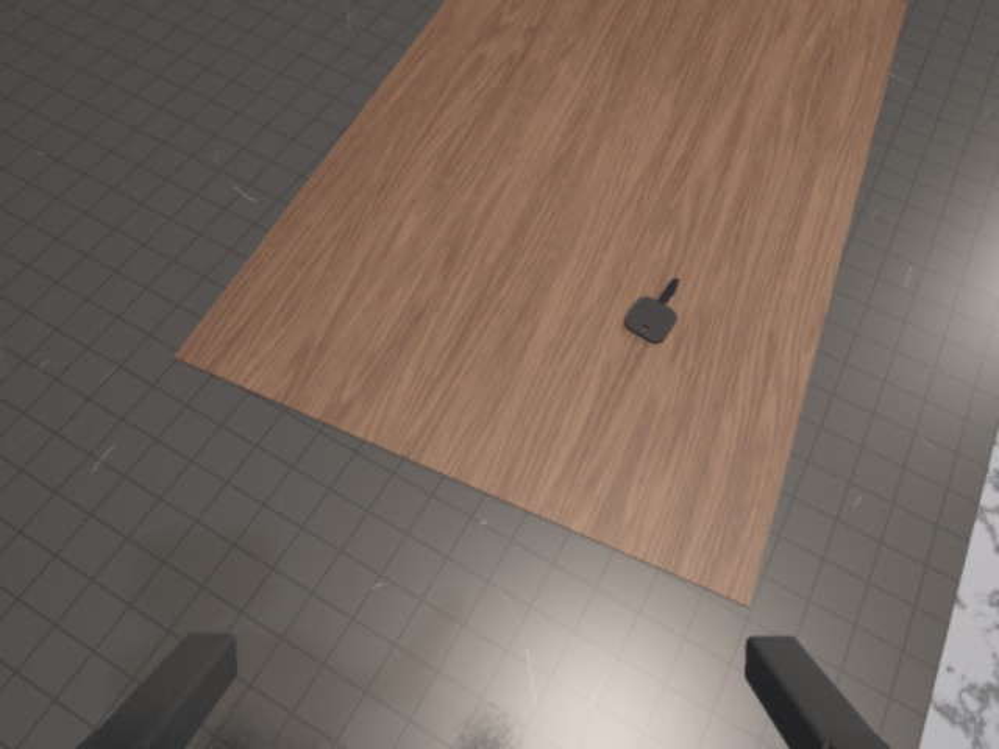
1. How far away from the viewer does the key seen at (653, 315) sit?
It's roughly 451 mm from the lens.
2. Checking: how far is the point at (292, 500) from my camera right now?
The point at (292, 500) sits about 391 mm away.
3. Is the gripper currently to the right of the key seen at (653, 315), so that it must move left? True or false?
false
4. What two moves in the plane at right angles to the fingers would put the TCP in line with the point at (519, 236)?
Shift it 11 mm right and 106 mm up.
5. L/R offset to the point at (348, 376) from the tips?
Something like 90 mm left.
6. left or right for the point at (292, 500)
Confirmed: left.
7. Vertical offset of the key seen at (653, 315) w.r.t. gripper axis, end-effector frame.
Around 55 mm up, I think.
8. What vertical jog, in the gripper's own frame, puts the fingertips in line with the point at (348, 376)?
Shift 20 mm up to line up.
